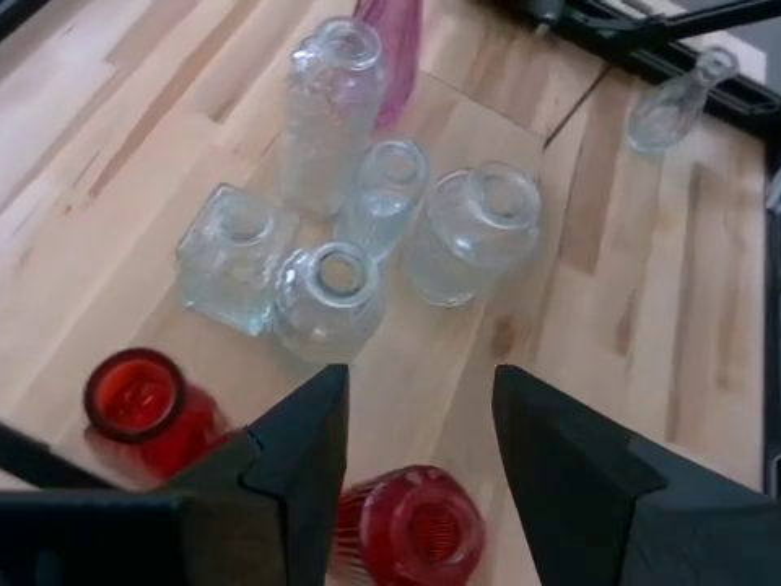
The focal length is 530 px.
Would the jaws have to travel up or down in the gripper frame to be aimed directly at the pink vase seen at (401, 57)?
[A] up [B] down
A

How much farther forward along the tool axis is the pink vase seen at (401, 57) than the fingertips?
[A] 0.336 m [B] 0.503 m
A

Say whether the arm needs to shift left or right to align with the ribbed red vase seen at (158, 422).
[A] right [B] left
B

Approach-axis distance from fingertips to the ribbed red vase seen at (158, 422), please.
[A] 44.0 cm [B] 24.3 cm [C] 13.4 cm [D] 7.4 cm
D

